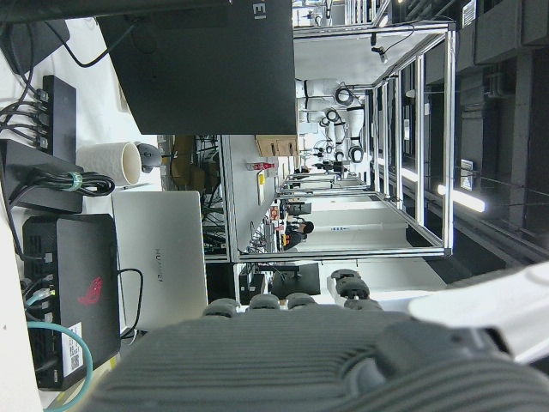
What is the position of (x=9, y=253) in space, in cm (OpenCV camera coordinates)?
(-33.1, 5.5, 49.1)

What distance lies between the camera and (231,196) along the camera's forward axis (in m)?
1.821

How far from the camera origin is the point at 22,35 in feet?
1.951

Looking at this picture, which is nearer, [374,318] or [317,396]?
[317,396]

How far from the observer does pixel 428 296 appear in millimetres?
110

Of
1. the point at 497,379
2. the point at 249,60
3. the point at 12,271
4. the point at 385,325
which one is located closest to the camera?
the point at 497,379

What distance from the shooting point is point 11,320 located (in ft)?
1.580

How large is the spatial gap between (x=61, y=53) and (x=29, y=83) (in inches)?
3.64

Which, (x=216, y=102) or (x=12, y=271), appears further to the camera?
(x=216, y=102)

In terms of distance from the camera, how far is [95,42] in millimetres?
758

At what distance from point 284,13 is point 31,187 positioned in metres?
0.451

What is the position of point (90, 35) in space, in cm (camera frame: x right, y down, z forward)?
(-34.6, -32.4, 74.1)

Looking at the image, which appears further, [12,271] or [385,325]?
[12,271]

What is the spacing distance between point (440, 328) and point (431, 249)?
69.35 inches

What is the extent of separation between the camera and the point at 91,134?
76.3 centimetres

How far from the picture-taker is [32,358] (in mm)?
565

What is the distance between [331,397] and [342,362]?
11mm

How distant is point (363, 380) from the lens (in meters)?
0.080

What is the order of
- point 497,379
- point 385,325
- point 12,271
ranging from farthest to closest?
point 12,271
point 385,325
point 497,379

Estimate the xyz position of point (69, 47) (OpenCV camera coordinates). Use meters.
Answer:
(-0.361, -0.282, 0.693)

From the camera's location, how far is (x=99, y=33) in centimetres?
76.0
